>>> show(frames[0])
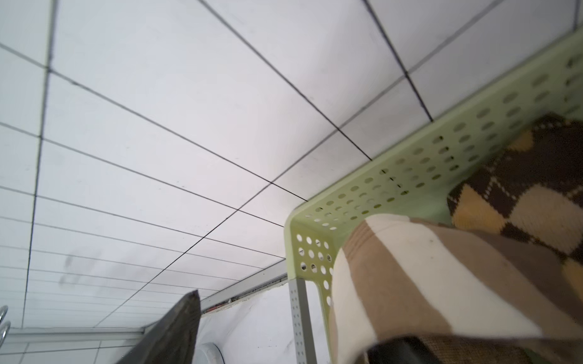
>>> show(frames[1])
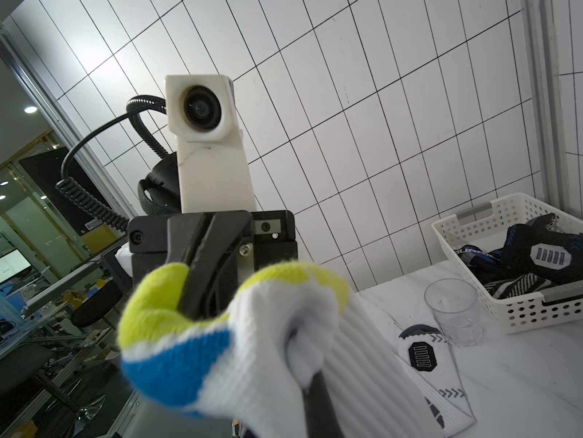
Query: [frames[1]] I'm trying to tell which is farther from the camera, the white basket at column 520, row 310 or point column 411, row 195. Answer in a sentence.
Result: I'd go with point column 411, row 195.
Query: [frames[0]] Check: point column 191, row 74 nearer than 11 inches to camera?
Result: Yep.
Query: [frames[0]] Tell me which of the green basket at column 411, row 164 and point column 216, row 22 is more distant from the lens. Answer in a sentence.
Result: It would be the green basket at column 411, row 164.
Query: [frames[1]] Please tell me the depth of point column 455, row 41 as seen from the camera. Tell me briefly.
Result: Estimated at 20.4 inches.
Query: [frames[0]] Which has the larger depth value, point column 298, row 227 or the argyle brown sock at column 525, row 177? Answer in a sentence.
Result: Point column 298, row 227 sits farther back.
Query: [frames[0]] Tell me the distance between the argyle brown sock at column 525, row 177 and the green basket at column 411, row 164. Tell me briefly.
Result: Roughly 2.7 inches in a straight line.
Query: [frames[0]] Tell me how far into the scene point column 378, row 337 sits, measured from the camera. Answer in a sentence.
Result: Point column 378, row 337 sits about 2.9 inches away.
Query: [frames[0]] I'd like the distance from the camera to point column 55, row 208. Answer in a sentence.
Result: I'd say 7.5 inches.
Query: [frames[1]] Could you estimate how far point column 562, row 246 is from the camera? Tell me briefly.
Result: About 17.2 inches.
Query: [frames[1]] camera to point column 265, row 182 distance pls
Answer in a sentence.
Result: It's roughly 25.9 inches from the lens.
